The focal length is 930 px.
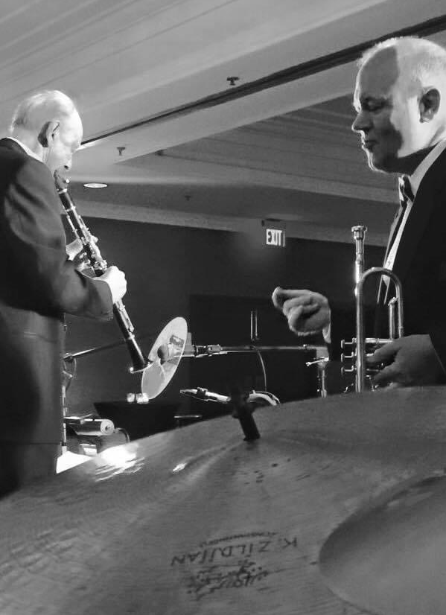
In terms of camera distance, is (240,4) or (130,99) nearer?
(240,4)

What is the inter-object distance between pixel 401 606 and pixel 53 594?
0.24m

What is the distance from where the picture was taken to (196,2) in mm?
4499

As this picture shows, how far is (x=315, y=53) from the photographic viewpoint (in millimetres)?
4447

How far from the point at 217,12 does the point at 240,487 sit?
13.5ft

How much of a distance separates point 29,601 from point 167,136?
18.8 feet

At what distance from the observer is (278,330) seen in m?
9.95

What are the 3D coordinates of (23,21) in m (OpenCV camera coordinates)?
(-1.09, -1.56, 5.09)

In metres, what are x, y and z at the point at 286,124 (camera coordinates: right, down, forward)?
(0.50, -1.43, 7.27)

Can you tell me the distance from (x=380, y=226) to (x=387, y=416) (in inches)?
377

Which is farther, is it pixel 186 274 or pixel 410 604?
pixel 186 274

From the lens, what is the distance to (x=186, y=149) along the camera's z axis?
7408 millimetres

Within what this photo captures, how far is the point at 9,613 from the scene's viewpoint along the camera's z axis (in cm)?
56

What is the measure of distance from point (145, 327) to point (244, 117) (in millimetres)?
3765

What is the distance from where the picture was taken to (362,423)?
0.72 m

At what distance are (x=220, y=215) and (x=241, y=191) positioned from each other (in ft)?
4.14

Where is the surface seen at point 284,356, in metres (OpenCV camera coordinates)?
(0.65, 0.51, 9.77)

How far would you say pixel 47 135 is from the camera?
2477 millimetres

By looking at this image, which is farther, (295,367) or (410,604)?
(295,367)

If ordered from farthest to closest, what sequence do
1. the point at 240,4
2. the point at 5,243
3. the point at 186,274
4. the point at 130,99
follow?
the point at 186,274, the point at 130,99, the point at 240,4, the point at 5,243

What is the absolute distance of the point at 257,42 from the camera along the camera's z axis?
4.39 meters

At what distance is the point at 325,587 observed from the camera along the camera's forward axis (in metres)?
0.46

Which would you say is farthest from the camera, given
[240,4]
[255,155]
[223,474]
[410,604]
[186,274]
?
[186,274]
